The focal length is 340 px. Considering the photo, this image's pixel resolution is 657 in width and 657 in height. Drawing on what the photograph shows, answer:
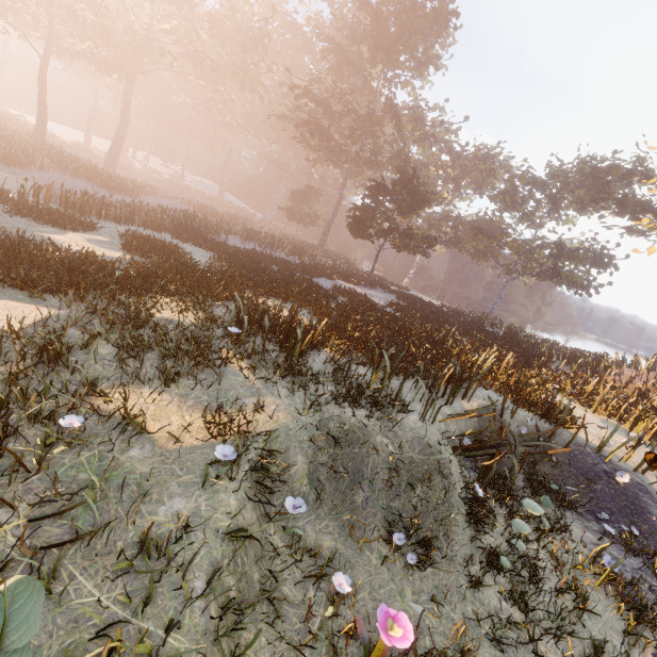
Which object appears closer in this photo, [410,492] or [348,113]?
[410,492]

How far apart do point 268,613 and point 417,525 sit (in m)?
2.67

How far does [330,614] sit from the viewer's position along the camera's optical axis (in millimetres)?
3867

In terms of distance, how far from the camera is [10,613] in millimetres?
1347

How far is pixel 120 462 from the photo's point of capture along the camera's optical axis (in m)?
3.72

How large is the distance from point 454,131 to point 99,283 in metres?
38.7

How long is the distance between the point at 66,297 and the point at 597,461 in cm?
1301

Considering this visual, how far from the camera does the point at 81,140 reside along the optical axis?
67.7 m

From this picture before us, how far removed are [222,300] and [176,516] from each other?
7.06m

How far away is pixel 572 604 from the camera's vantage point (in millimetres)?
5300

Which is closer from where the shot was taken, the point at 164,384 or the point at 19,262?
the point at 164,384

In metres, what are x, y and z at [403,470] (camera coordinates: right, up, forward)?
(1.34, -2.54, 6.11)

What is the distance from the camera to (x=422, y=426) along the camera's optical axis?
22.1 ft

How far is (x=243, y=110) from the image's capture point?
6555cm

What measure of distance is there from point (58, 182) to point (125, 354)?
1047 inches

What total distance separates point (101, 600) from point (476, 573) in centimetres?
493

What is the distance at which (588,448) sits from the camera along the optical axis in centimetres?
898

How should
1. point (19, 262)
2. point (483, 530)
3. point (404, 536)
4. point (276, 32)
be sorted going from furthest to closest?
point (276, 32) → point (19, 262) → point (483, 530) → point (404, 536)

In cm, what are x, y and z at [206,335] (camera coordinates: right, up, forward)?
(-250, -15, 700)

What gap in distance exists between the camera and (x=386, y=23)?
30.9 metres

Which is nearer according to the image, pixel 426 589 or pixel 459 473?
pixel 426 589

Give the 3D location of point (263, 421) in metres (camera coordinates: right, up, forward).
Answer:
(-1.00, -1.43, 5.29)

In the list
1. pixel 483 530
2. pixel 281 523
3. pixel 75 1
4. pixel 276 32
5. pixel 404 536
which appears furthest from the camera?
pixel 276 32
